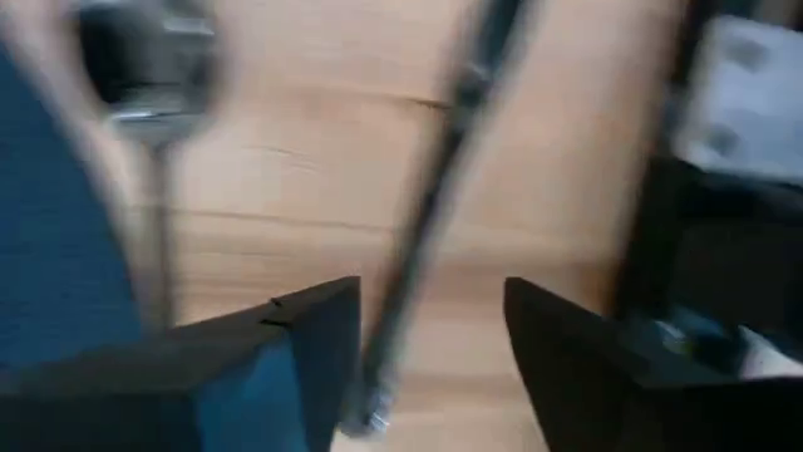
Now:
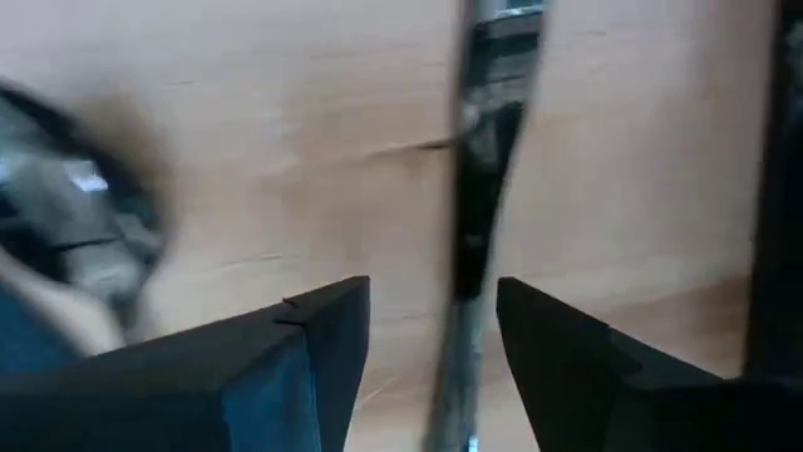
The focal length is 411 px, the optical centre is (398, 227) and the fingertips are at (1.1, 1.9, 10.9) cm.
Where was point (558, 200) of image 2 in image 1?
[499, 171]
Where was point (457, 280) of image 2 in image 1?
[419, 216]
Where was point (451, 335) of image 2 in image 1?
[403, 255]
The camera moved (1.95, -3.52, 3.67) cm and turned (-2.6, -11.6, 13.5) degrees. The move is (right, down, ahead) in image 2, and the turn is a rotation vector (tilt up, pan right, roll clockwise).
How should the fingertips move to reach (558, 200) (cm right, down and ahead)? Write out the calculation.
Match in image 1: (499, 171)
Lens distortion: small
Without the rotation = (499, 171) rotated by (2.6, 11.6, -13.5) degrees = (574, 113)
Shift in y = 113 - 200 = -87 px
Pixels from centre = 113 - 227 = -114 px
Depth = (focal length × move down - pixels from centre × move ahead) / shift = (411 × (-3.52) - (-114) × 3.67) / (-87) = (-1446.72 - (-418.38)) / (-87) = -1028.34 / (-87) = 11.8 cm
Right of the camera = (x - centre x) × depth / focal length = (558 - 398) × 11.8 / 411 = 4.6 cm
Down from the camera = (y - centre y) × depth / focal length = (200 - 227) × 11.8 / 411 = -0.8 cm
Offset = (right, down, depth) - fingertips = (4.6, -0.8, 11.8) - (1.1, 1.9, 10.9) = (3.5, -2.7, 0.9) cm
Between the fingers? no
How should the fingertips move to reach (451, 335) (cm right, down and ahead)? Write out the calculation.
Match in image 1: (403, 255)
Lens distortion: small
Without the rotation = (403, 255) rotated by (2.6, 11.6, -13.5) degrees = (491, 225)
Shift in y = 225 - 335 = -110 px
Pixels from centre = 225 - 227 = -2 px
Depth = (focal length × move down - pixels from centre × move ahead) / shift = (411 × (-3.52) - (-2) × 3.67) / (-110) = (-1446.72 - (-7.34)) / (-110) = -1439.38 / (-110) = 13.1 cm
Right of the camera = (x - centre x) × depth / focal length = (451 - 398) × 13.1 / 411 = 1.7 cm
Down from the camera = (y - centre y) × depth / focal length = (335 - 227) × 13.1 / 411 = 3.4 cm
Offset = (right, down, depth) - fingertips = (1.7, 3.4, 13.1) - (1.1, 1.9, 10.9) = (0.6, 1.5, 2.2) cm
Between the fingers? no
